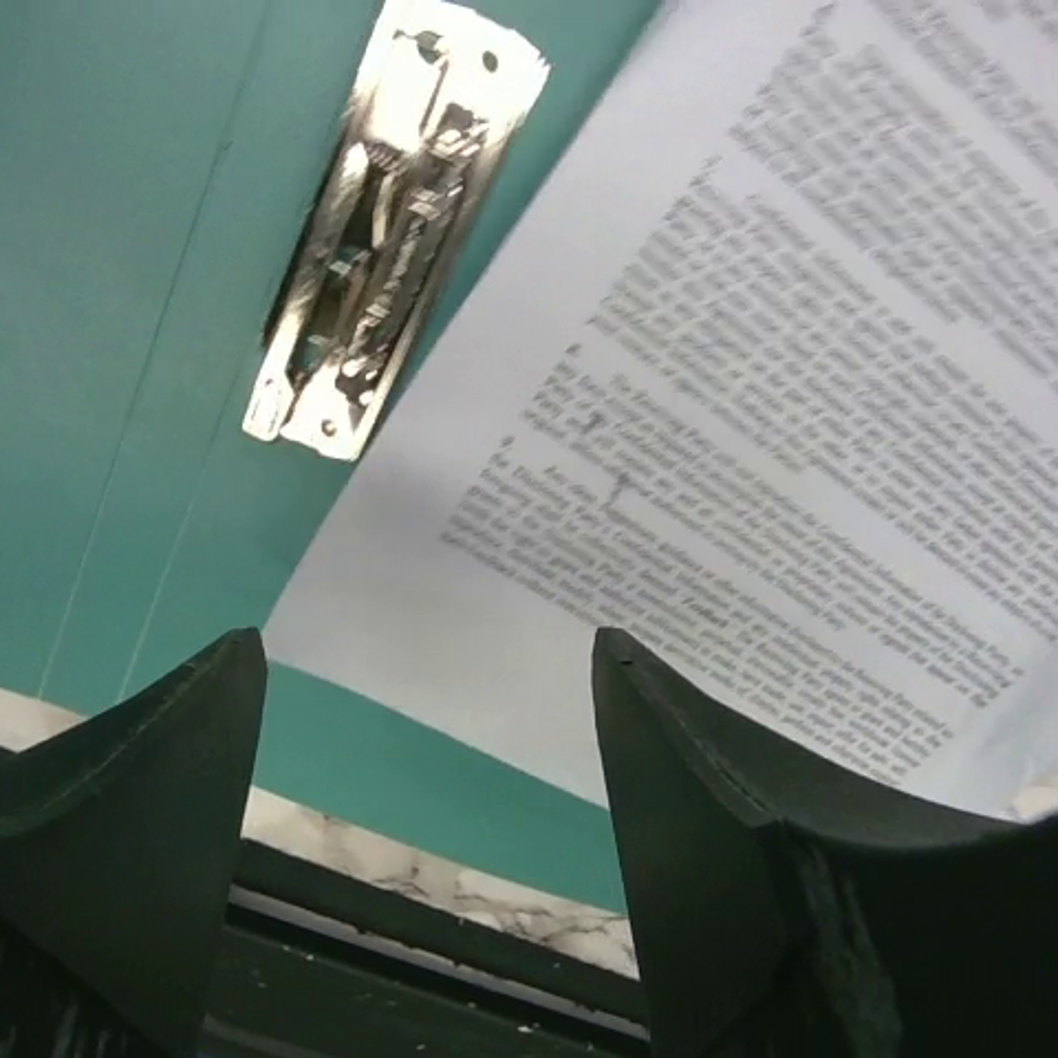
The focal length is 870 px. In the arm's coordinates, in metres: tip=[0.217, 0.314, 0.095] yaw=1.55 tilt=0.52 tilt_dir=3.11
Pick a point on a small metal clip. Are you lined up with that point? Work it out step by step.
Small metal clip: at (446, 78)
Spot straight below the gripper: (434, 505)
Gap right in the image: about 0.004 m
Gap up in the image: about 0.097 m
Image right, in the arm's axes = (cos(yaw), sin(yaw)) = (cos(1.55), sin(1.55)) = (0.021, 1.000)
Image up, in the arm's axes = (-sin(yaw), cos(yaw)) = (-1.000, 0.021)
Move = gap right * image right + gap up * image up = 0.004 * (0.021, 1.000) + 0.097 * (-1.000, 0.021) = (-0.097, 0.006) m
Target = tip + move = (0.217, 0.314) + (-0.097, 0.006) = (0.120, 0.320) m
Distance to move = sqrt((-0.097)^2 + 0.006^2) = 0.097 m
Lined up (within 0.02 m)? 0.097 >= 0.02, so no
